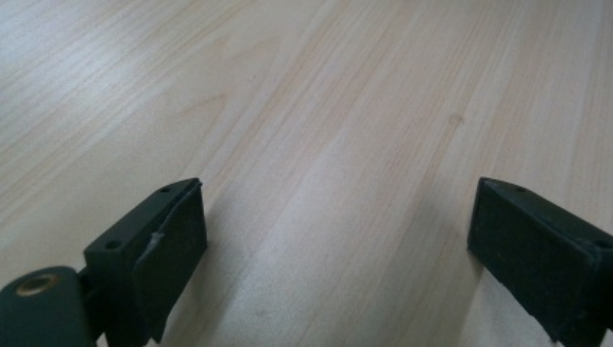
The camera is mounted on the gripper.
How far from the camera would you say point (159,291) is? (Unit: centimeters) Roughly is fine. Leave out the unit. 7
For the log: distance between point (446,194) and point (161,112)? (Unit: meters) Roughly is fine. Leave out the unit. 0.12
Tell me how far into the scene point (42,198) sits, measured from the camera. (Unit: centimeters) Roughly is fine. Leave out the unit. 11
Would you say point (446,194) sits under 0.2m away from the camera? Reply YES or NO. YES.
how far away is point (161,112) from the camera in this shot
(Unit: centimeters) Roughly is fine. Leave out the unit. 13
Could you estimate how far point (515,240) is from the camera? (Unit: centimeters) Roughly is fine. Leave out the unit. 7
